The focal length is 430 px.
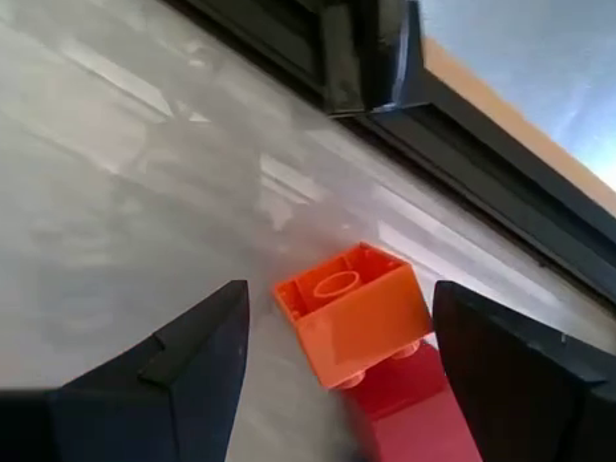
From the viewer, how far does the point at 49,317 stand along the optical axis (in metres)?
0.11

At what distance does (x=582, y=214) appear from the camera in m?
0.13

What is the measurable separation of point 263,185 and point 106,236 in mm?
45

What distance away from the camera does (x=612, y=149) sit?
0.483 ft

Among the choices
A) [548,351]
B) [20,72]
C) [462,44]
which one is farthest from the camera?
[462,44]

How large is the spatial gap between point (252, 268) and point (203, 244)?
16 millimetres

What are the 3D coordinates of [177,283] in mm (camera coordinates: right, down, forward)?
(-37, 15, 121)

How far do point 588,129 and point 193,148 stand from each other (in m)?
0.13

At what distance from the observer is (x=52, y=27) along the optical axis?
106 millimetres

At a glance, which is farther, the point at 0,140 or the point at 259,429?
the point at 259,429

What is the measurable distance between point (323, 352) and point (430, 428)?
1.48 inches

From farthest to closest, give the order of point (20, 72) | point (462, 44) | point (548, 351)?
point (462, 44) > point (20, 72) > point (548, 351)

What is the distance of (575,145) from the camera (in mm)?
143

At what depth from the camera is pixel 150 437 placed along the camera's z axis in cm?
5.3

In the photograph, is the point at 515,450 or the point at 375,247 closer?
the point at 515,450

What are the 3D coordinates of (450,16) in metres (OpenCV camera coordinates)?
(0.043, -0.064, 0.130)

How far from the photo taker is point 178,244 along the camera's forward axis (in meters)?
0.12

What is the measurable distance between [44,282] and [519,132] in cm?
14.2

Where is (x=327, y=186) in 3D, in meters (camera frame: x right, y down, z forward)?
(0.006, -0.013, 0.127)

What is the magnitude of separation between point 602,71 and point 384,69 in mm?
93

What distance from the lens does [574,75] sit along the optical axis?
141 millimetres

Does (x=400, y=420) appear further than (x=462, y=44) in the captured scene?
No

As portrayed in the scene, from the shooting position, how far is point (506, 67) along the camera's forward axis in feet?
0.44
